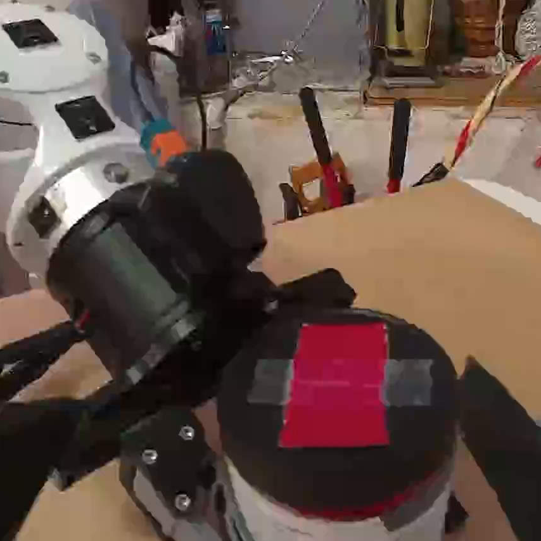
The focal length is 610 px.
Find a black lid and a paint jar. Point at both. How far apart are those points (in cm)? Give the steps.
Black lid: at (308, 477), depth ≈ 15.9 cm
Paint jar: at (337, 408), depth ≈ 17.2 cm
Difference in the image plane ≈ 1.8 cm
Depth difference = 17.2 - 15.9 = 1.3 cm
Straight-line distance = sqrt(difference in the image plane^2 + depth difference^2) = sqrt(1.8^2 + 1.3^2) = 2.2 cm
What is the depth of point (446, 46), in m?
1.497
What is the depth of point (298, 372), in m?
0.185
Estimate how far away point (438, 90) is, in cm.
133.3
